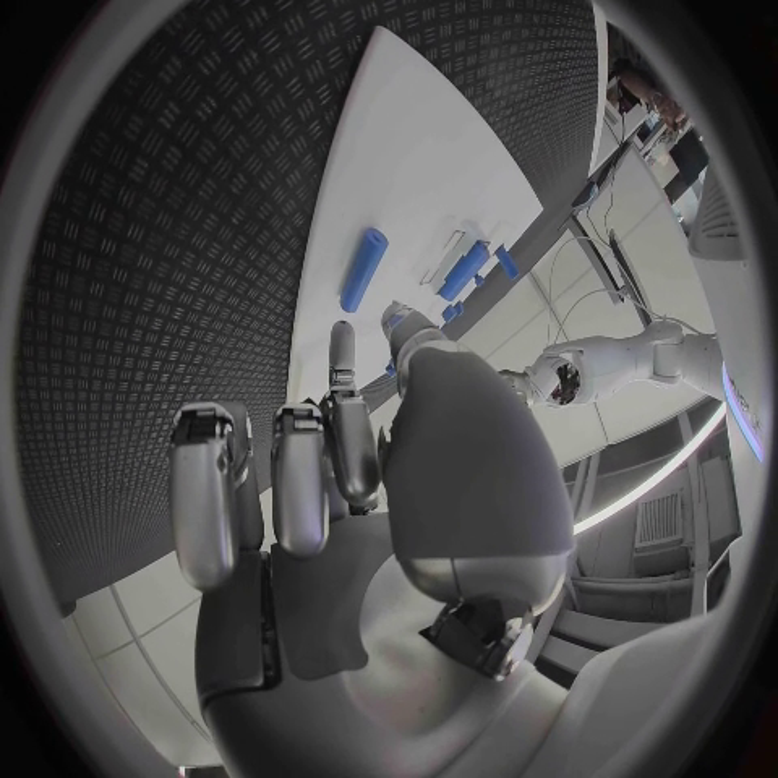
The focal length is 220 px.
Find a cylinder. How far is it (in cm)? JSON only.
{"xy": [363, 269], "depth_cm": 12.2}
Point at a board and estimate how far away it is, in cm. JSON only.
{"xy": [406, 146], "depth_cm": 8.2}
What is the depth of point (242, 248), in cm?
7.8
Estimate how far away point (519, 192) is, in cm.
18.0
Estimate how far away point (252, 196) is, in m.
0.064
